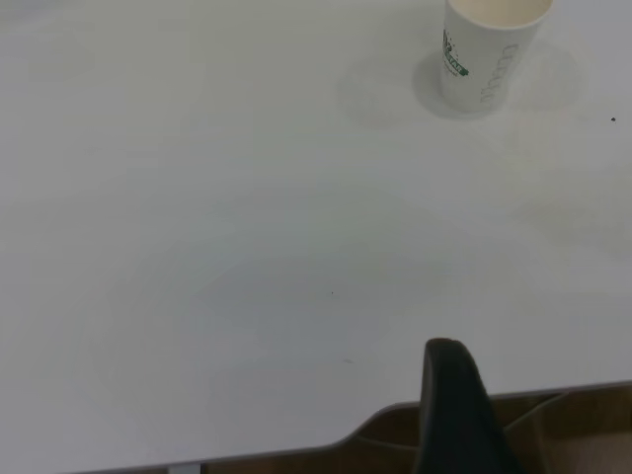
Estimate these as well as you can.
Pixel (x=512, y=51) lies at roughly 0.506 m from the camera.
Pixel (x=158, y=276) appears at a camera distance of 0.518 m.
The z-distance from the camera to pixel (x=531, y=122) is 0.583 m.
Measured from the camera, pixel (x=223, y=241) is 0.532 m away.
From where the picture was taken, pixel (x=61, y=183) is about 0.561 m away.
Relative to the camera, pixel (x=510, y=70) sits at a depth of 0.538 m.
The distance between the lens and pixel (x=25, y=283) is 0.516 m.
